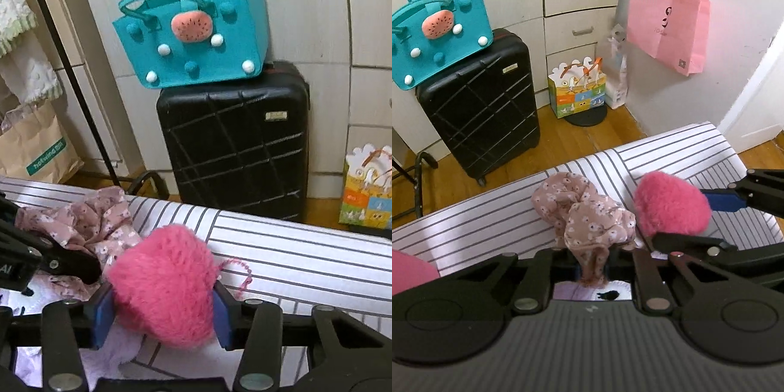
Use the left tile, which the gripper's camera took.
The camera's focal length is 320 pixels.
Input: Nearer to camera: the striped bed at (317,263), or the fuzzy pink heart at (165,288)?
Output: the fuzzy pink heart
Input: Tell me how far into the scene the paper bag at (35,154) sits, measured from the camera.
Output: around 1043 mm
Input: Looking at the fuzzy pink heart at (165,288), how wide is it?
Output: around 52 mm
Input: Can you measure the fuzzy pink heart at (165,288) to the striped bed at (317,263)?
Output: around 97 mm
